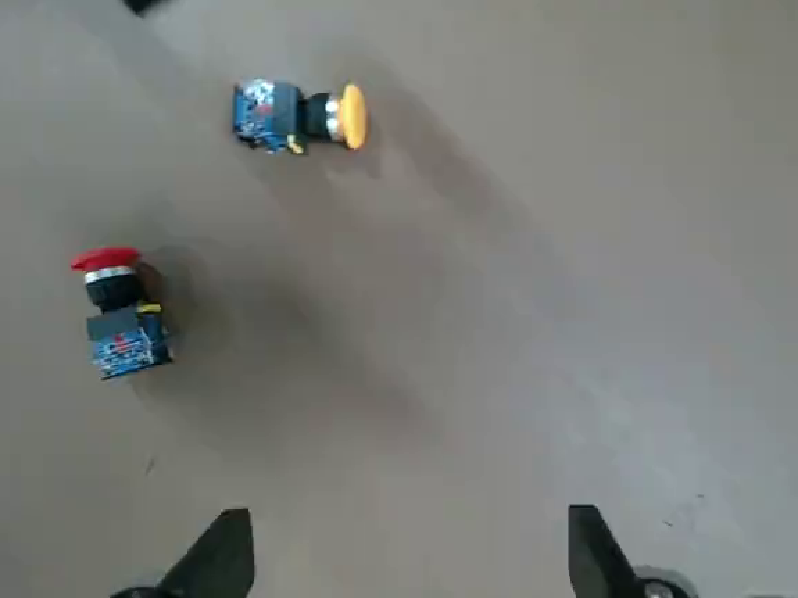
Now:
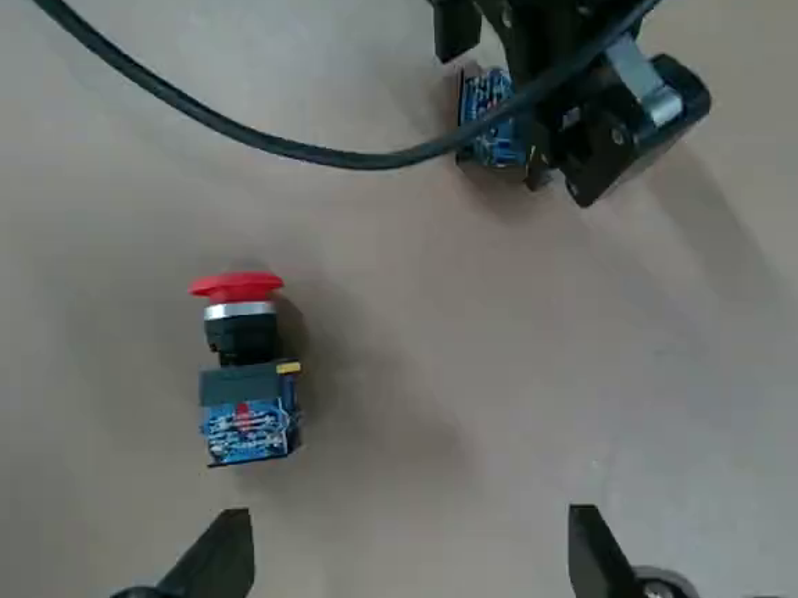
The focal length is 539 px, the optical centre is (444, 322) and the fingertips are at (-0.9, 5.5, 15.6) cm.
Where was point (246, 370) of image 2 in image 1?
[118, 312]
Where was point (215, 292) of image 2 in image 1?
[88, 263]
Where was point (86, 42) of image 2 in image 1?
out of view
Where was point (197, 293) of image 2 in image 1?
[76, 267]
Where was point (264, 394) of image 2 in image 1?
[132, 327]
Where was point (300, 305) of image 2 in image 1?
[155, 264]
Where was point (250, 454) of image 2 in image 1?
[128, 367]
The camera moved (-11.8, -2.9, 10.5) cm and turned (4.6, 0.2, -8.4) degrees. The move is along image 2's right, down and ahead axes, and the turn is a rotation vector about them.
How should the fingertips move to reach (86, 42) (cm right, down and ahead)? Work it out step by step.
Same point in image 1: out of view, so can't triangulate
Depth: about 25.0 cm
Right of the camera: about -16.8 cm
Down from the camera: about -13.2 cm
From the fingertips = (right, down, depth) - fingertips = (-16.8, -13.2, 25.0) - (-0.9, 5.5, 15.6) = (-15.9, -18.7, 9.4) cm
Would the fingertips close on that exact spot? no
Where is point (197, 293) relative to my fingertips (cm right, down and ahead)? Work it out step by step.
Same point in image 1: (76, 267)
Lens distortion: small
Without the rotation = (76, 267) rotated by (-4.6, -0.2, 8.4) degrees = (85, 257)
Disparity in x = 85 - 197 = -112 px
Pixels from centre = 85 - 444 = -359 px
Depth = (focal length * move right - pixels from centre * move ahead) / disparity = (539 * (-11.8) - (-359) * 10.5) / (-112) = (-6360.2 - (-3769.5)) / (-112) = -2590.7 / (-112) = 23.1 cm
Right of the camera = (x - centre x) * depth / focal length = (197 - 444) * 23.1 / 539 = -10.6 cm
Down from the camera = (y - centre y) * depth / focal length = (293 - 322) * 23.1 / 539 = -1.2 cm
From the fingertips = (right, down, depth) - fingertips = (-10.6, -1.2, 23.1) - (-0.9, 5.5, 15.6) = (-9.7, -6.7, 7.5) cm
Would the fingertips close on that exact spot? no
